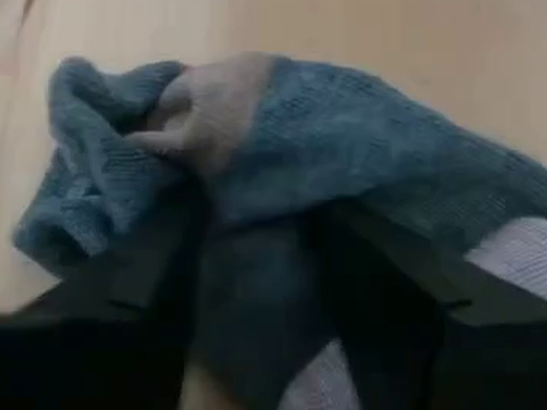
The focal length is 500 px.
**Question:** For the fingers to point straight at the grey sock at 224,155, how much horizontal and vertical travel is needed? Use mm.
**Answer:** Left by 7 mm and up by 16 mm.

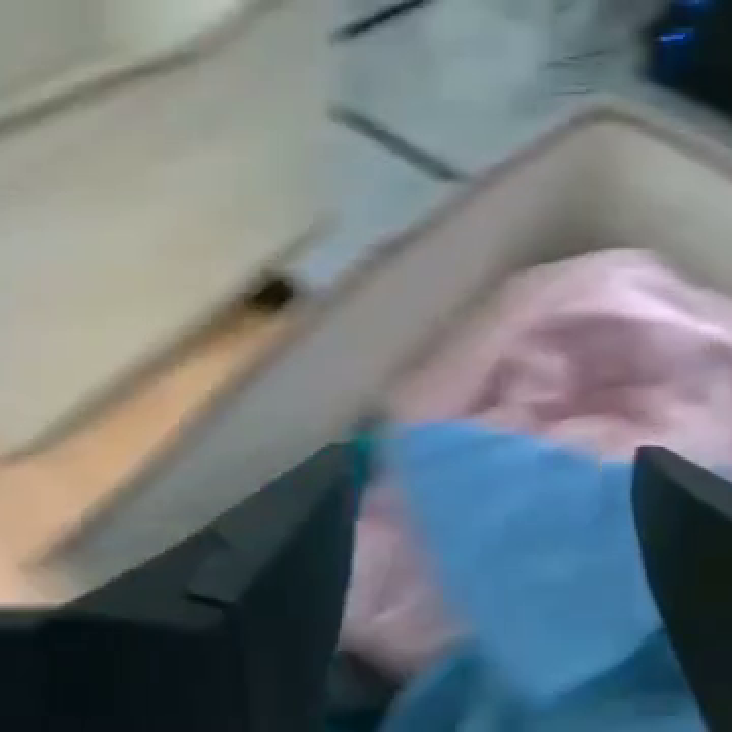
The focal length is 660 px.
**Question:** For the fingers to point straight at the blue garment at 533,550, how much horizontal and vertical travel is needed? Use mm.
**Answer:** Right by 20 mm and down by 73 mm.

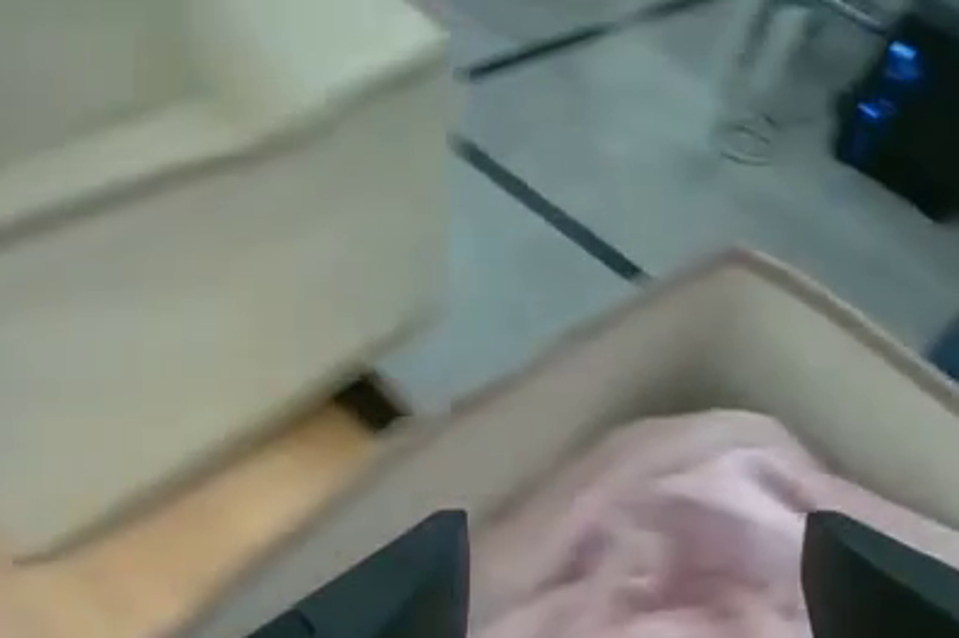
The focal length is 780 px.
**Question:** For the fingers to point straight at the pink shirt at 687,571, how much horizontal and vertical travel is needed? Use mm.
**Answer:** Right by 32 mm and down by 89 mm.

